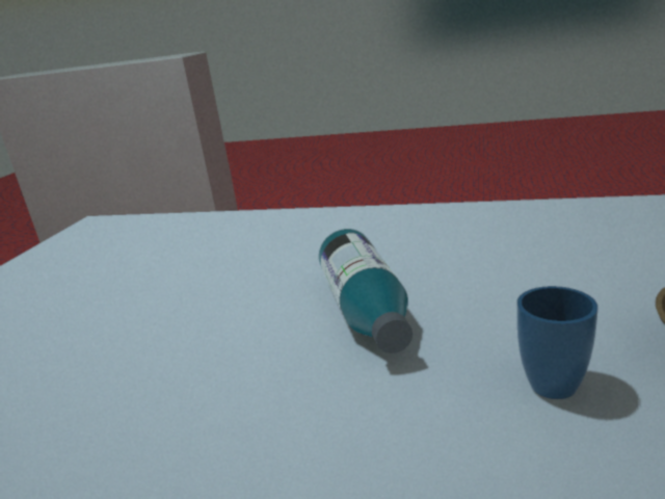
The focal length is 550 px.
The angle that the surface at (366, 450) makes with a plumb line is 90°.
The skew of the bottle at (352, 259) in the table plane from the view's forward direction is 9°.
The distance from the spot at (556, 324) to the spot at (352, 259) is 8 inches.
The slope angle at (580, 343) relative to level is 88°.
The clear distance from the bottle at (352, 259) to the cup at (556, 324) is 3 inches.
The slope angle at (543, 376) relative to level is 78°.
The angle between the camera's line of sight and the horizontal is 23°.
